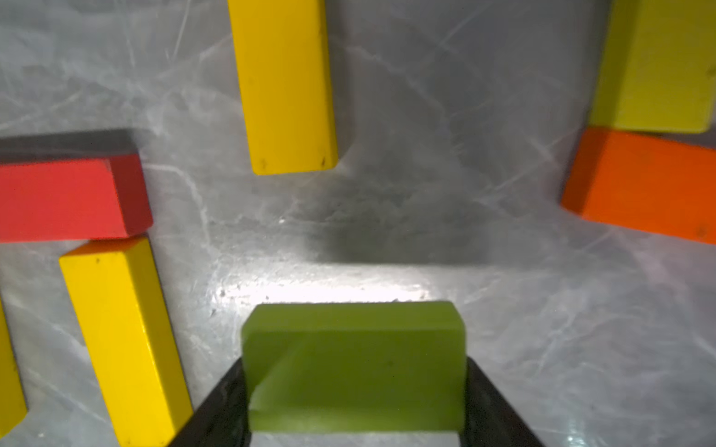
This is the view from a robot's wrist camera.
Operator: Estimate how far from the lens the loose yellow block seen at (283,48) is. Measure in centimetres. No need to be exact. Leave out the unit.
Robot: 10
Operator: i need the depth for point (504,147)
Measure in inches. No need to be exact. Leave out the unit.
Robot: 5
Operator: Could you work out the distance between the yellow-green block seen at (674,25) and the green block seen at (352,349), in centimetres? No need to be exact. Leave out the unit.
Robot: 13
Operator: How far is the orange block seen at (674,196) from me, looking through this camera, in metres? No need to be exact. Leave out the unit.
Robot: 0.11
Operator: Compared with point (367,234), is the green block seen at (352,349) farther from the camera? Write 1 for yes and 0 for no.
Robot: 0
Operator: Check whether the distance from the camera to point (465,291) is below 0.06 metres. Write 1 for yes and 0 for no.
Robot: 0
